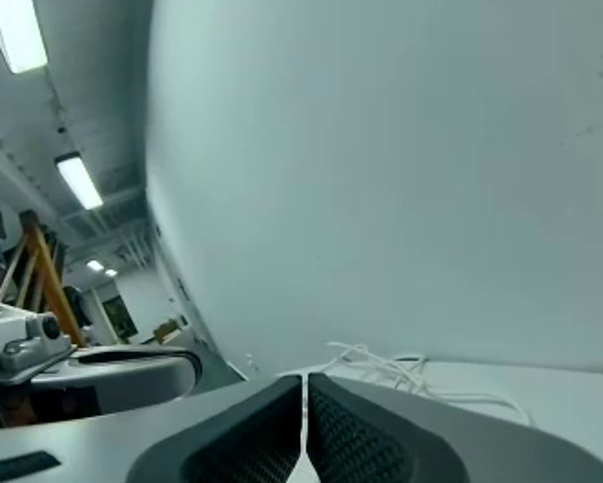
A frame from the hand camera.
the spot at (179, 141) distance to camera - 43.5 inches
measured depth of the spot at (403, 110) - 12.4 inches
the spot at (272, 259) depth from viewpoint - 31.6 inches
Euclidean distance the spot at (412, 281) to the spot at (224, 358) - 104.7 inches
point-to-point distance the spot at (403, 110)–the spot at (179, 141) - 42.1 inches
